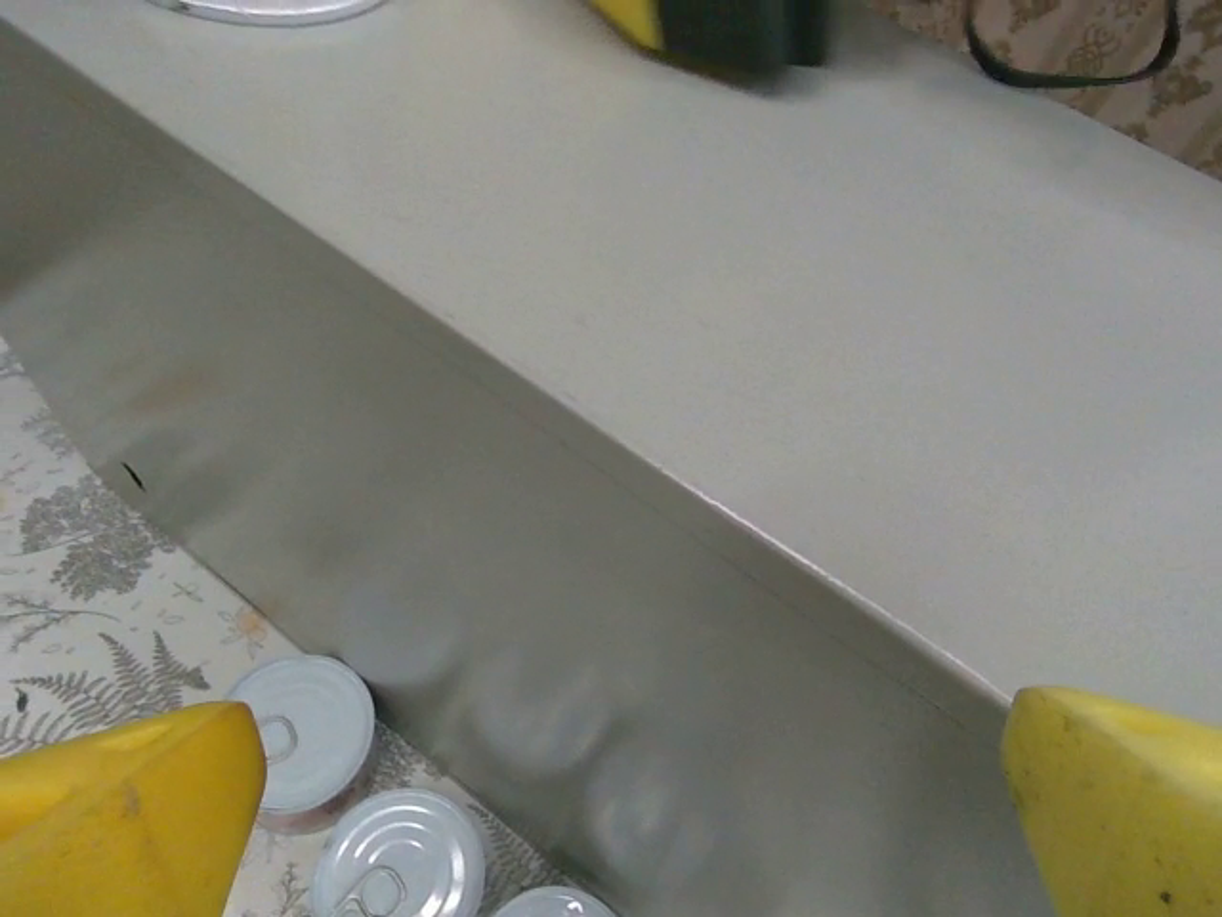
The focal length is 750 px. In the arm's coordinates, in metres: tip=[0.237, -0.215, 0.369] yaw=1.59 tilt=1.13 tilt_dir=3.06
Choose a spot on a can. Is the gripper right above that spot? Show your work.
Can: pixel (405, 854)
Where the gripper would land: (625, 741)
Gap right in the picture: about -0.045 m
Gap up in the picture: about 0.034 m, after correcting for the viewing angle (in raw pixels, the point is below the landing spot)
Picture right, in the arm's axes = (cos(yaw), sin(yaw)) = (cos(1.59), sin(1.59)) = (-0.019, 1.000)
Picture up, in the arm's axes = (-sin(yaw), cos(yaw)) = (-1.000, -0.019)
Move = gap right * picture right + gap up * picture up = -0.045 * (-0.019, 1.000) + 0.034 * (-1.000, -0.019) = (-0.033, -0.046) m
New position = tip + move = (0.237, -0.215) + (-0.033, -0.046) = (0.204, -0.261) m
Distance to move = sqrt((-0.033)^2 + (-0.046)^2) = 0.057 m
Lined up (within 0.02 m)? 0.057 >= 0.02, so no
